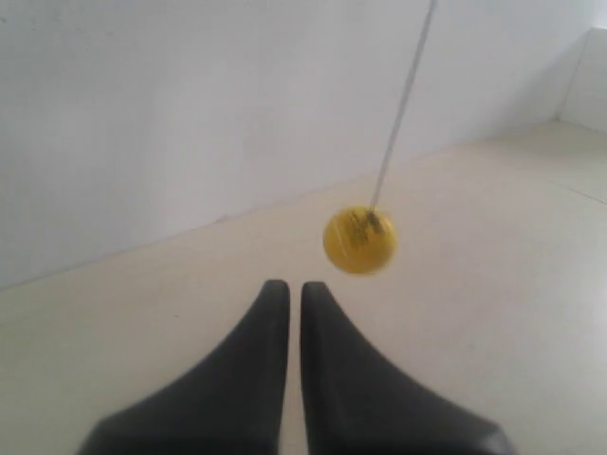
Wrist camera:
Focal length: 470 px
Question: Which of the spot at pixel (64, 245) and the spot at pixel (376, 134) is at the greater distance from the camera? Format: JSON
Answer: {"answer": "spot at pixel (376, 134)"}

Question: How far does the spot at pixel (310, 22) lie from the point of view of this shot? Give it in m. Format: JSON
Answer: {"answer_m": 0.587}

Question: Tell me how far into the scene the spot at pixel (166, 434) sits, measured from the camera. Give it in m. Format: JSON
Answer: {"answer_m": 0.052}

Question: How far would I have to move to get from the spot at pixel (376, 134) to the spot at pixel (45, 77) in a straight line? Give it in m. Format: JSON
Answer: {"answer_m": 0.493}

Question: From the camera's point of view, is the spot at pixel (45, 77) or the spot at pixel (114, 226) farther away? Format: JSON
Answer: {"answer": "spot at pixel (114, 226)"}

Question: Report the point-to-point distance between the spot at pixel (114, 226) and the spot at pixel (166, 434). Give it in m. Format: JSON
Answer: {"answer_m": 0.549}

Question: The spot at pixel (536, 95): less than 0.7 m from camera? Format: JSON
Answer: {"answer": false}

